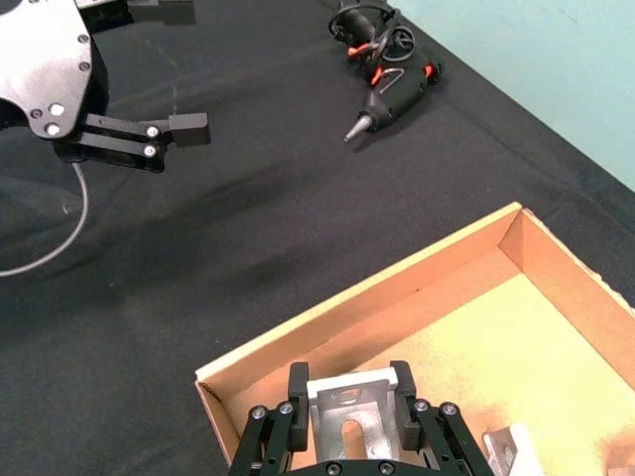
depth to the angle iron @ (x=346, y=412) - 0.156 m
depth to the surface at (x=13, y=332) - 0.236 m
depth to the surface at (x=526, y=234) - 0.239 m
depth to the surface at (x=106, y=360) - 0.227 m
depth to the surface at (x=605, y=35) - 0.507 m
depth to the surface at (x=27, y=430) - 0.209 m
